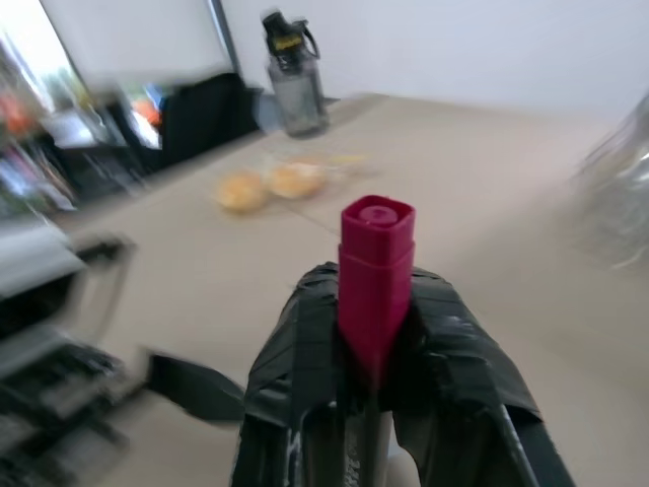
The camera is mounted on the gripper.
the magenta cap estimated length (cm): 3
